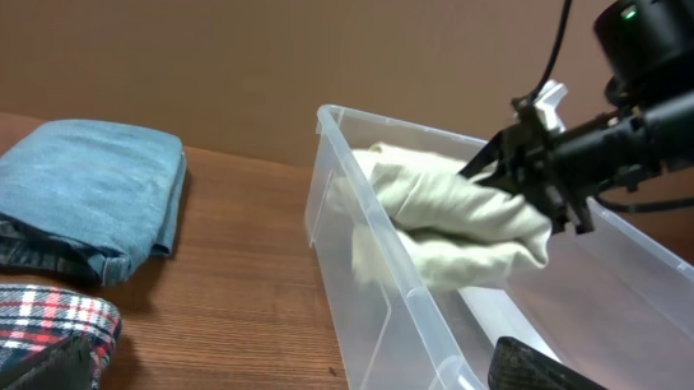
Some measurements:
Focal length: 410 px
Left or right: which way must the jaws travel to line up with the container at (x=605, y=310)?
Right
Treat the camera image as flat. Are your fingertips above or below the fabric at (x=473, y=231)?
Below
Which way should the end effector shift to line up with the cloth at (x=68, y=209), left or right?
Left
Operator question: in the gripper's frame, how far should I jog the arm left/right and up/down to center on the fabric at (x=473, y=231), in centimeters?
Right by 14.6 centimeters; down by 9.1 centimeters
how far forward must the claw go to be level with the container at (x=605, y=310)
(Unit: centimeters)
Approx. 22.7 centimeters
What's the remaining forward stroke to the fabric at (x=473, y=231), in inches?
Approx. 8.8 inches
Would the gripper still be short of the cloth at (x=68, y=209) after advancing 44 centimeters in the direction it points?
Nope
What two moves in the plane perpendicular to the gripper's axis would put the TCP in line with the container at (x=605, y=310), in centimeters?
Right by 28.7 centimeters; down by 17.5 centimeters
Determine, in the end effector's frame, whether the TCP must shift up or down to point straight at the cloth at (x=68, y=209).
Down
